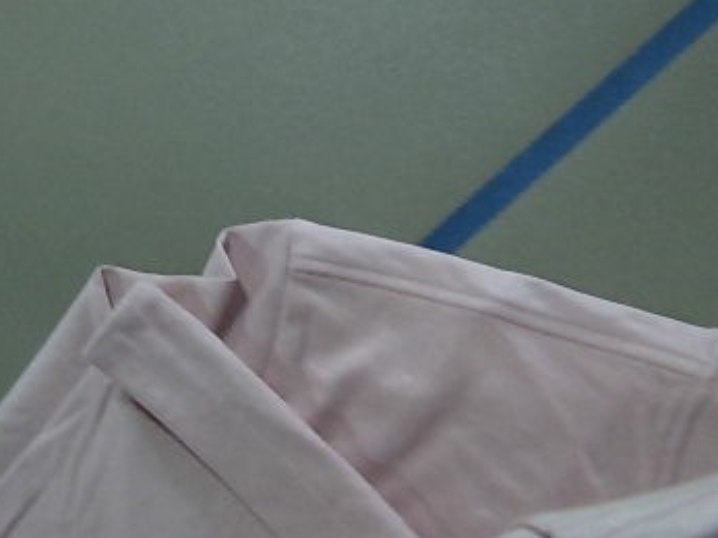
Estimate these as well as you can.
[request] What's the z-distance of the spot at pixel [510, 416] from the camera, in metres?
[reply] The depth is 0.284 metres.
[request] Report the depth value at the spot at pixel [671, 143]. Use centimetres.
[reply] About 29.0 centimetres from the camera.
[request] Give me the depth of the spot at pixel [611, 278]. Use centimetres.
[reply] Approximately 28.7 centimetres.
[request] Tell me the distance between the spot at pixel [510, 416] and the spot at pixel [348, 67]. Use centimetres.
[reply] About 12.1 centimetres apart.
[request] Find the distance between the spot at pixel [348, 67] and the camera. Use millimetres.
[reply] It's roughly 310 millimetres from the lens.
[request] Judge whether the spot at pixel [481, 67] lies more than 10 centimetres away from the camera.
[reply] yep
